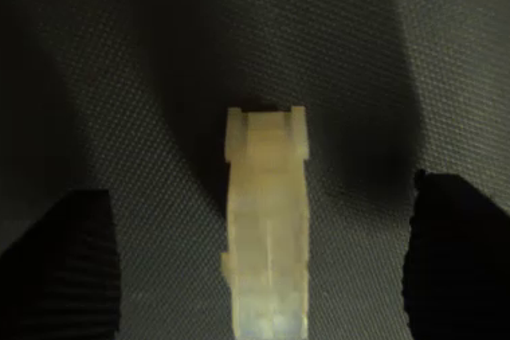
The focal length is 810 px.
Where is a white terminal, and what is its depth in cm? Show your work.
Position in the image: (266, 227)
Edge pixels: (227, 225), (309, 225)
Size in the image = 309 - 227 = 82 px
Real size ≈ 1.2 cm
Depth = focal length · real size / size in the image = 810 · 1.2 / 82 = 11.9 cm
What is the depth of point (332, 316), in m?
0.149
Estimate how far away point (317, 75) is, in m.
0.129
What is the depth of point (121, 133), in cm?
13.2
